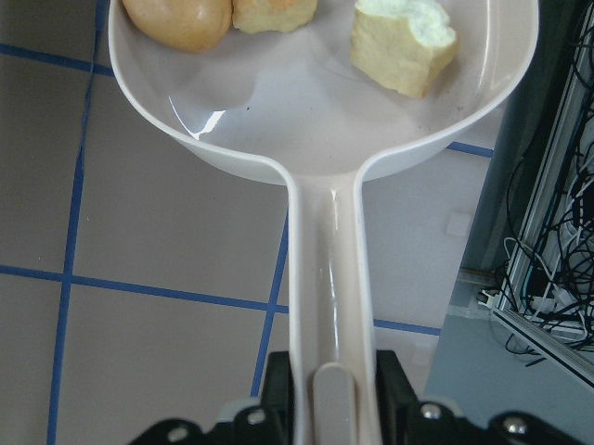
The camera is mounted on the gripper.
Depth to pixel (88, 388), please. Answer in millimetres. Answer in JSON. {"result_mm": 526}
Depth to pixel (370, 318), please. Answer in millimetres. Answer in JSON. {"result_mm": 146}
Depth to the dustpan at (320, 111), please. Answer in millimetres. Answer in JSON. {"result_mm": 247}
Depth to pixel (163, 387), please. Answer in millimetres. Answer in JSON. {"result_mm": 536}
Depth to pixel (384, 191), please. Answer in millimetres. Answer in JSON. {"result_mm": 509}
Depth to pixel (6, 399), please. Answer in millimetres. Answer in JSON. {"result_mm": 518}
